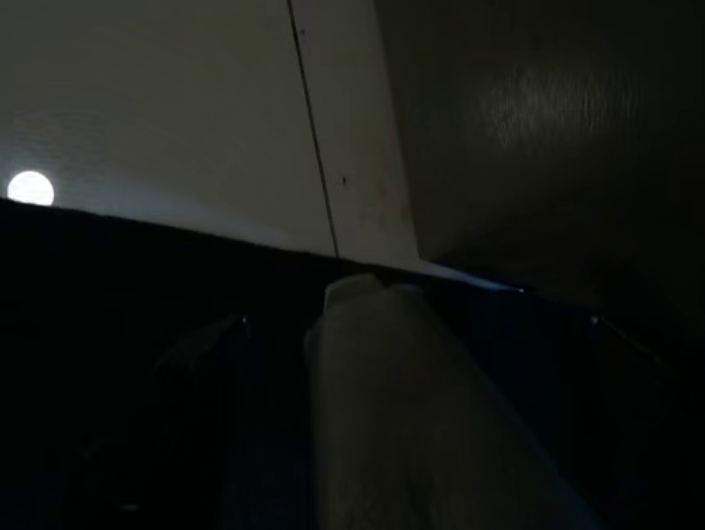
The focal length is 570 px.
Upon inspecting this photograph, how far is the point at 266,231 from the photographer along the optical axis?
1.975 feet

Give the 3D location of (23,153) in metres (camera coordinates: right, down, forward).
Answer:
(-0.323, -0.109, 0.568)

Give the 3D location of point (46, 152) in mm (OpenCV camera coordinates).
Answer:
(-302, -111, 570)

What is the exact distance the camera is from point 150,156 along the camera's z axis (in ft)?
1.913

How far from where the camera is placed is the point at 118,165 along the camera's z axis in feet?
1.895

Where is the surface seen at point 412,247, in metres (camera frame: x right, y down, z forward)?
(0.067, -0.020, 0.635)

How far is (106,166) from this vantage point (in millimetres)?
576

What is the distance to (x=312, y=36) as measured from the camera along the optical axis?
618 mm

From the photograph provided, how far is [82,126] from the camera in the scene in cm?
57.4

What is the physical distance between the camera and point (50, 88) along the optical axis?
571 millimetres

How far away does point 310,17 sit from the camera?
0.617 metres

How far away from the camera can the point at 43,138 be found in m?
0.570
